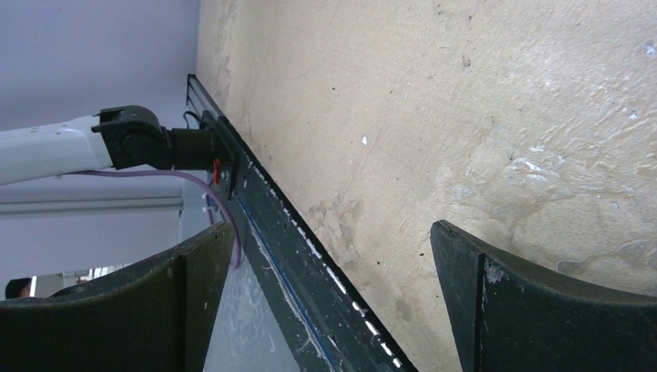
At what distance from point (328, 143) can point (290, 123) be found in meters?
0.072

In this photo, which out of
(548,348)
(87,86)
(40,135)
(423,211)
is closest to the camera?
(548,348)

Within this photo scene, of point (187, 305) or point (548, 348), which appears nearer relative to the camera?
point (548, 348)

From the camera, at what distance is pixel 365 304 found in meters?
0.228

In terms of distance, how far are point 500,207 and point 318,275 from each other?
16.8 centimetres

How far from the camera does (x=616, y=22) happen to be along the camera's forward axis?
10.8 cm

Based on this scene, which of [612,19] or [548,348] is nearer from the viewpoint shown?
[548,348]

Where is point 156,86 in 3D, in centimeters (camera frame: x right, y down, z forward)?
(-37.3, -21.8, 69.3)

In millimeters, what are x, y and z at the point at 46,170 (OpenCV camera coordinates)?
(-346, -25, 396)

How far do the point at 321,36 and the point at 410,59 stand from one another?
10.5cm

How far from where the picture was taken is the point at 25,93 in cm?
59.4

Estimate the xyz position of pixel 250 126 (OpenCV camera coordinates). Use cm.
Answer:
(-10.3, -7.8, 41.1)

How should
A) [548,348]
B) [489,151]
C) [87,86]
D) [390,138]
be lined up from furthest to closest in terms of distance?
[87,86]
[390,138]
[489,151]
[548,348]

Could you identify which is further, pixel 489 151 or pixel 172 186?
pixel 172 186

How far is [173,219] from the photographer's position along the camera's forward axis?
2.758ft

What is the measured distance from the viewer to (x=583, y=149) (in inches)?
4.60

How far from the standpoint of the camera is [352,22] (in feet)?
0.750

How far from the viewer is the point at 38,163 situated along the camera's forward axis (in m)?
0.389

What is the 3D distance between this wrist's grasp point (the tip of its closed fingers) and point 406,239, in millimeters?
61

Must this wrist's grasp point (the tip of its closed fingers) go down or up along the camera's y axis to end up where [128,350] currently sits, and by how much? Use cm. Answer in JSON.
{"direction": "down", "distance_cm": 2.0}

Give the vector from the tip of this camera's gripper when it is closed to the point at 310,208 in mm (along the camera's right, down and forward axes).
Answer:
(-20, 0, 140)

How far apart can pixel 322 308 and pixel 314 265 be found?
0.035m

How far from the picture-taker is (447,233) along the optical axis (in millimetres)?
128

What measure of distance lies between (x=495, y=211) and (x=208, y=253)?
119 mm

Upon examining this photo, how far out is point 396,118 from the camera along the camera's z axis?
19.6 centimetres

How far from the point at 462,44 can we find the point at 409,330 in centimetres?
15.5

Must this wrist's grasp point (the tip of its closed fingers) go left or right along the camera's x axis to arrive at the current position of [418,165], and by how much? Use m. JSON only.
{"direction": "right", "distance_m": 0.047}
